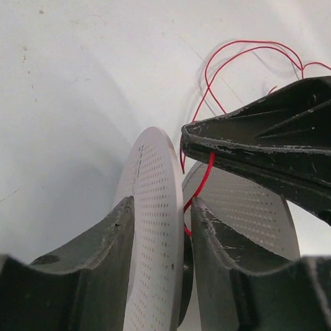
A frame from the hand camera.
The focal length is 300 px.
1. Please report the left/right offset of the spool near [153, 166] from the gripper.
About 0.6 centimetres to the left, I think.
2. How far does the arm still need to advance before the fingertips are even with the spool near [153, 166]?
Approx. 3.4 centimetres.
